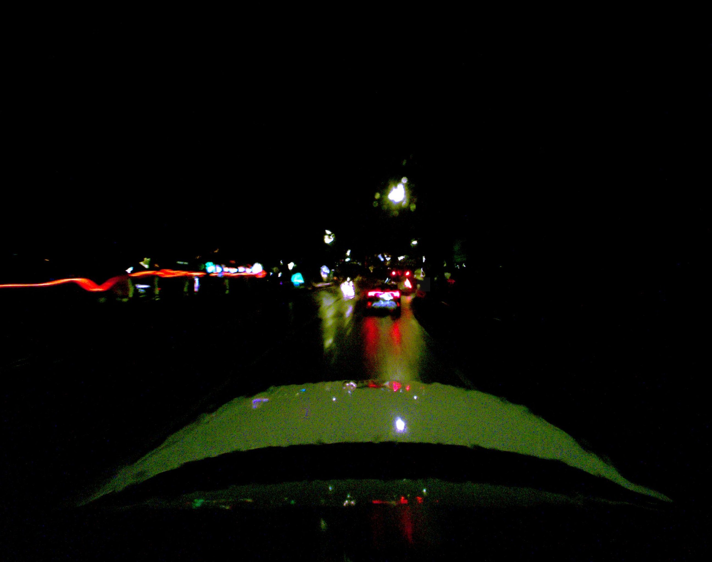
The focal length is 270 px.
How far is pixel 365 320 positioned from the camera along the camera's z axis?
10.6m

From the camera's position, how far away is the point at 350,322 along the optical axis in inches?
400

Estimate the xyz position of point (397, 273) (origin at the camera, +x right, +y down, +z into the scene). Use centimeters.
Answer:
(499, -78, 3673)

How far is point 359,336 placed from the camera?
7.38m

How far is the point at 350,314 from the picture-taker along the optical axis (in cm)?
1249

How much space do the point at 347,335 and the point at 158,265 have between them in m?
14.2

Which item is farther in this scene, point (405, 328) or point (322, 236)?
point (322, 236)

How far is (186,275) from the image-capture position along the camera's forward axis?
41.0 m

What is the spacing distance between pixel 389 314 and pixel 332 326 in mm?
4008

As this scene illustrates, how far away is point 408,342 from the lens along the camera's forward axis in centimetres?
690

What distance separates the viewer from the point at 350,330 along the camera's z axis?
8345 mm

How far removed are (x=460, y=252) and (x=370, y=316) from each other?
5.09 m

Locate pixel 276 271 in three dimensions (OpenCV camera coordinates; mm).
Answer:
(-8292, -741, 26021)

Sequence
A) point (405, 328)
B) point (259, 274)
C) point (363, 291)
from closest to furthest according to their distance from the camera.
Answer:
point (405, 328) < point (363, 291) < point (259, 274)

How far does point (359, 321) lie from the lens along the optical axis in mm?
10333

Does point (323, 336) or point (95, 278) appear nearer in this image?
point (323, 336)

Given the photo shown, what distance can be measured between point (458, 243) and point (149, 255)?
16.8m

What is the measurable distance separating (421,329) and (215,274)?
3880cm

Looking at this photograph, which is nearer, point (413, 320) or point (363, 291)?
point (413, 320)

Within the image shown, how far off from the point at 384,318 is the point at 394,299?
1.01 meters

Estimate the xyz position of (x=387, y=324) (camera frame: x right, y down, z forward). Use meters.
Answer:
(1.24, 2.08, 12.42)

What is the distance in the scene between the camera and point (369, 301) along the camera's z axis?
41.3ft

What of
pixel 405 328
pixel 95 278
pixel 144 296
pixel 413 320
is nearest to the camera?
pixel 405 328
